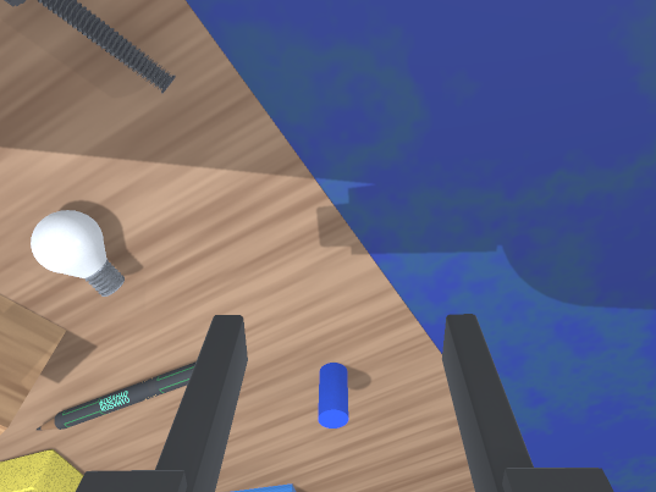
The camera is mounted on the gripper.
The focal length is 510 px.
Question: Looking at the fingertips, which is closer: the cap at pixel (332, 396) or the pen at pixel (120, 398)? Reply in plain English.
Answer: The answer is the cap.

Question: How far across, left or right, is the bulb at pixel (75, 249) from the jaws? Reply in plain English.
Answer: 103 mm left to line up with the bulb at pixel (75, 249).

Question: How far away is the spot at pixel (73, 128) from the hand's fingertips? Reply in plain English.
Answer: About 129 mm from the spot at pixel (73, 128).

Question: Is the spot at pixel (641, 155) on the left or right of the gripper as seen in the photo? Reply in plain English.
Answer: Easy: right.

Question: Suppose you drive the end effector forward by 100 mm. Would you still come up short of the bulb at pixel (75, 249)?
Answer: no

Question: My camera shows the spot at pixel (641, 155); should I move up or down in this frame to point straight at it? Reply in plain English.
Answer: Up in the wrist-cam view.

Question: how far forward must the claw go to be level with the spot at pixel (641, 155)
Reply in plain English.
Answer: 69 mm in the pointing direction.

